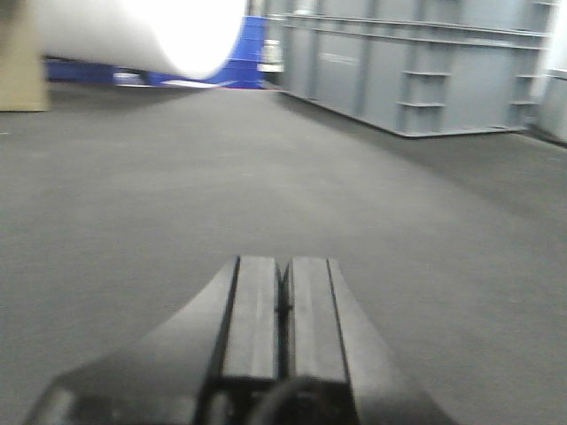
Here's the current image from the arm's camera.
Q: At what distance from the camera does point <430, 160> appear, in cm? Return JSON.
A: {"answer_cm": 77.6}
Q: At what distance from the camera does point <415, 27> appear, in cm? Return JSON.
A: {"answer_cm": 85.7}
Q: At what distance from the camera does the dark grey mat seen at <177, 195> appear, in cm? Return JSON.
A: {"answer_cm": 54.9}
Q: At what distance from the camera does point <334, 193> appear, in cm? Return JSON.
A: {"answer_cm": 60.5}
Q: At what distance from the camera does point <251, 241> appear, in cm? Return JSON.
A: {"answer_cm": 45.0}
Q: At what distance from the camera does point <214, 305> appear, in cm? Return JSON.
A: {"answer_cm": 8.6}
